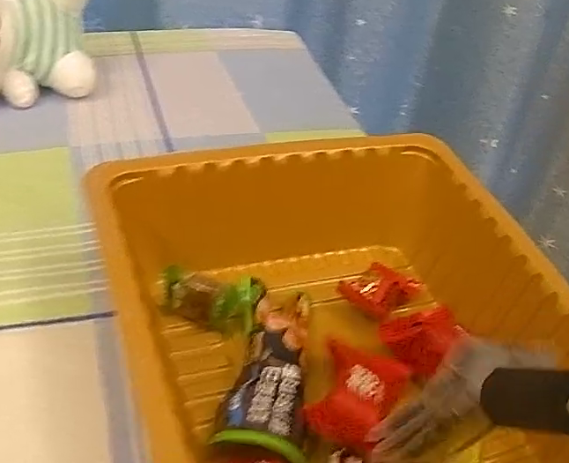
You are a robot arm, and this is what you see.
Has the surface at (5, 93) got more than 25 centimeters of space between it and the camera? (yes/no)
yes
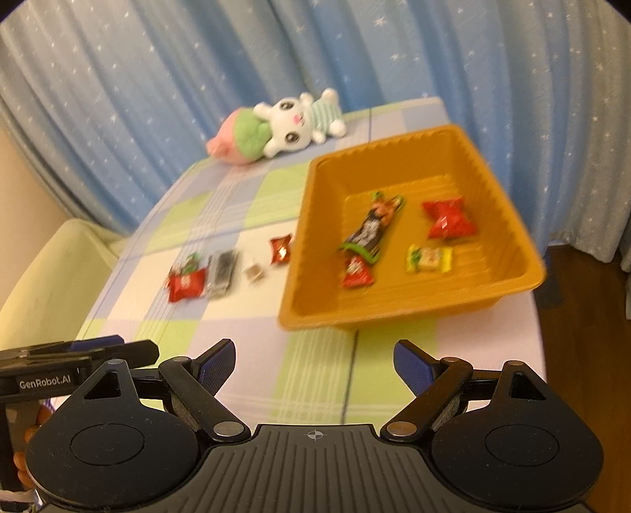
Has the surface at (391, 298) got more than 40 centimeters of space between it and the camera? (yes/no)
no
